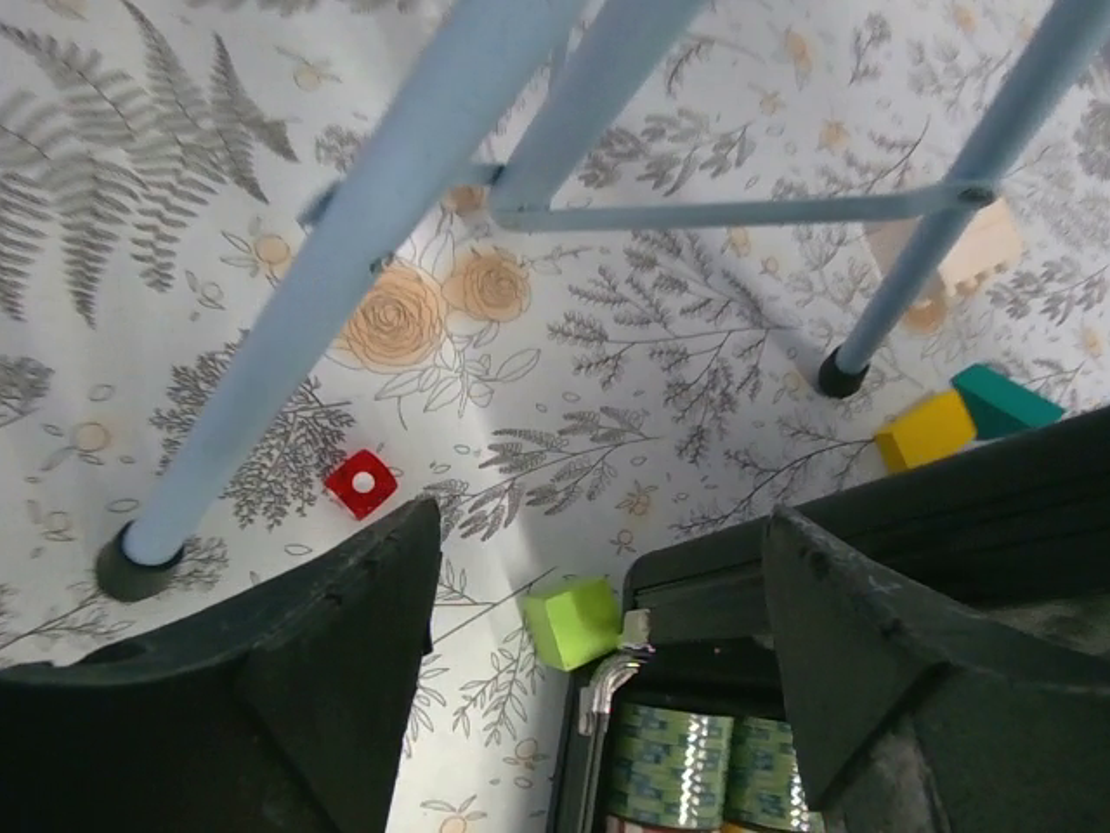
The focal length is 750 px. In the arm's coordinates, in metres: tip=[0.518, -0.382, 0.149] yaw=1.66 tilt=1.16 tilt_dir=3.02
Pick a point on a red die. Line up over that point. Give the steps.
Red die: at (361, 502)
Where the gripper would land: (445, 554)
Offset right in the image ≈ -0.032 m
Offset up in the image ≈ 0.015 m
Image right, in the arm's axes = (cos(yaw), sin(yaw)) = (cos(1.66), sin(1.66)) = (-0.089, 0.996)
Image up, in the arm's axes = (-sin(yaw), cos(yaw)) = (-0.996, -0.089)
Move = offset right × image right + offset up × image up = -0.032 × (-0.089, 0.996) + 0.015 × (-0.996, -0.089) = (-0.012, -0.033) m
Goal = tip + move = (0.518, -0.382) + (-0.012, -0.033) = (0.506, -0.415) m
Length of the move = √((-0.012)² + (-0.033)²) = 0.035 m
Lined up before the move (within 0.02 m)? 0.035 ≥ 0.02, so no
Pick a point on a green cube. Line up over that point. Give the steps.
Green cube: at (569, 615)
Where the gripper would land: (445, 554)
Offset right in the image ≈ 0.036 m
Offset up in the image ≈ -0.020 m
Image right, in the arm's axes = (cos(yaw), sin(yaw)) = (cos(1.66), sin(1.66)) = (-0.089, 0.996)
Image up, in the arm's axes = (-sin(yaw), cos(yaw)) = (-0.996, -0.089)
Move = offset right × image right + offset up × image up = 0.036 × (-0.089, 0.996) + (-0.020) × (-0.996, -0.089) = (0.017, 0.038) m
Goal = tip + move = (0.518, -0.382) + (0.017, 0.038) = (0.535, -0.344) m
Length of the move = √(0.017² + 0.038²) = 0.042 m
Lined up before the move (within 0.02 m)? 0.042 ≥ 0.02, so no
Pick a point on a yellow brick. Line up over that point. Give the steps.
Yellow brick: at (932, 429)
Where the gripper would land: (445, 554)
Offset right in the image ≈ 0.223 m
Offset up in the image ≈ 0.063 m
Image right, in the arm's axes = (cos(yaw), sin(yaw)) = (cos(1.66), sin(1.66)) = (-0.089, 0.996)
Image up, in the arm's axes = (-sin(yaw), cos(yaw)) = (-0.996, -0.089)
Move = offset right × image right + offset up × image up = 0.223 × (-0.089, 0.996) + 0.063 × (-0.996, -0.089) = (-0.083, 0.217) m
Goal = tip + move = (0.518, -0.382) + (-0.083, 0.217) = (0.435, -0.165) m
Length of the move = √((-0.083)² + 0.217²) = 0.232 m
Lined up before the move (within 0.02 m)? 0.232 ≥ 0.02, so no
